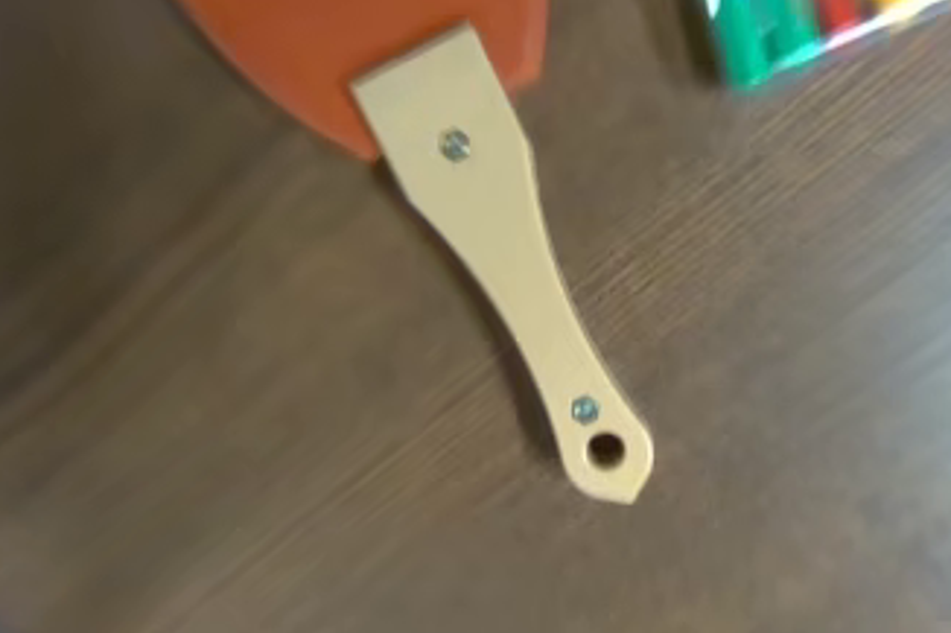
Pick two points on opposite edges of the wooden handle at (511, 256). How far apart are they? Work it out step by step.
Physical size ~ 13.0 cm
Endpoints: (409, 52), (632, 498)
Size in pixels = sqrt((632 - 409)**2 + (498 - 52)**2) = 499 px
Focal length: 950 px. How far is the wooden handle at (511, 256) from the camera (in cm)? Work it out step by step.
Distance = focal length * physical size / size in pixels = 950 * 13.0 / 499 = 24.7 cm
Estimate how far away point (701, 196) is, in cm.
25.7
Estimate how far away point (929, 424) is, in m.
0.273
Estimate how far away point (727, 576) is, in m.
0.285
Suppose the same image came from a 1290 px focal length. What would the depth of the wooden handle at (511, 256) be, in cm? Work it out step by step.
Distance = focal length * physical size / size in pixels = 1290 * 13.0 / 499 = 33.6 cm
